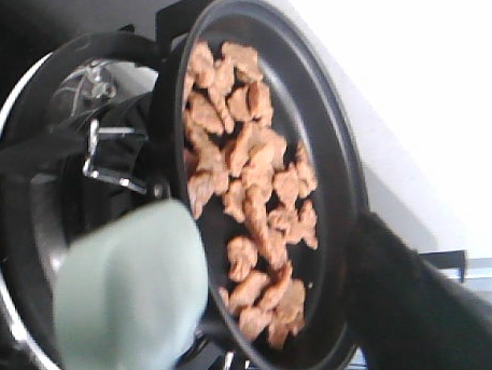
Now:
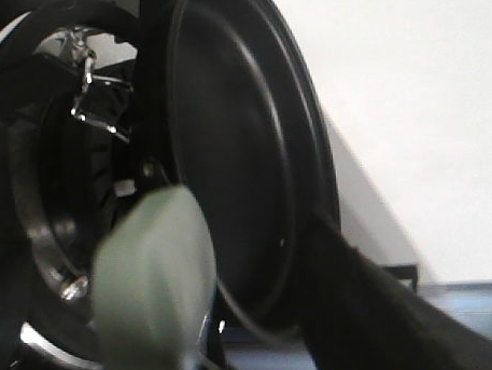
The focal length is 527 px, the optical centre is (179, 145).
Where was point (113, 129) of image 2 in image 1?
[127, 182]
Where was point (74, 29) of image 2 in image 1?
[91, 65]
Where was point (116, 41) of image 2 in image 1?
[136, 66]
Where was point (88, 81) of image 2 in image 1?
[95, 143]
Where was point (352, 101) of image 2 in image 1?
[396, 87]
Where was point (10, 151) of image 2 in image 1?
[32, 202]
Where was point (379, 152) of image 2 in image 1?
[428, 135]
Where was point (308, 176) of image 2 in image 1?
[340, 192]
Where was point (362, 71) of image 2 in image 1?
[405, 57]
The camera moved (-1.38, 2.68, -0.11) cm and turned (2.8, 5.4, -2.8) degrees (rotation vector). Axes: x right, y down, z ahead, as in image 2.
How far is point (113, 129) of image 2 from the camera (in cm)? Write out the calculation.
Same point in image 1: (127, 182)
Lens distortion: small
Without the rotation = (127, 182) rotated by (-2.8, -5.4, 2.8) degrees = (73, 205)
Parallax in y = 205 - 129 = 76 px
Pixels from centre = 205 - 145 = 60 px
Depth = (focal length * move down - pixels from centre * move ahead) / parallax = (527 * 2.68 - 60 * (-0.11)) / 76 = (1412.36 - (-6.6)) / 76 = 1418.96 / 76 = 18.7 cm
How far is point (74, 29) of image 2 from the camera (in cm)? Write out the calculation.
Same point in image 1: (91, 65)
Lens distortion: small
Without the rotation = (91, 65) rotated by (-2.8, -5.4, 2.8) degrees = (43, 84)
Parallax in y = 84 - 29 = 55 px
Pixels from centre = 84 - 145 = -61 px
Depth = (focal length * move down - pixels from centre * move ahead) / parallax = (527 * 2.68 - (-61) * (-0.11)) / 55 = (1412.36 - 6.71) / 55 = 1405.65 / 55 = 25.6 cm
